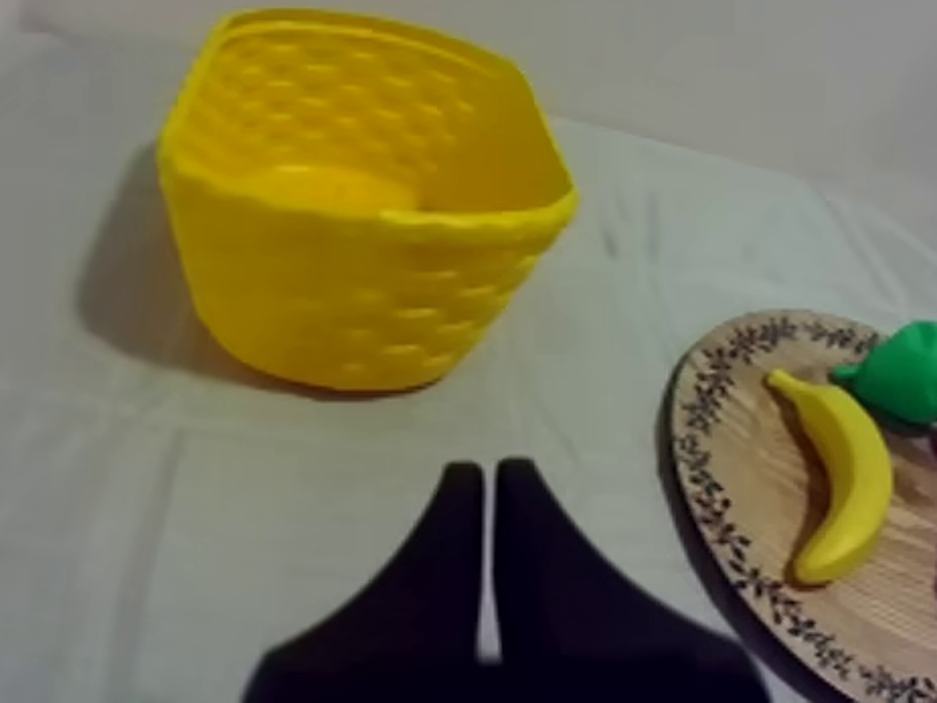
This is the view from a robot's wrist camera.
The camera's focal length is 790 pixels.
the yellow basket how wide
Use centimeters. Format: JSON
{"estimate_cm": 17.1}
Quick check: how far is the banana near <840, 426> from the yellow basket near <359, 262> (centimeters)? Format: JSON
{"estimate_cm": 28.4}
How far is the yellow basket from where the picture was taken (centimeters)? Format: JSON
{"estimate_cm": 31.2}
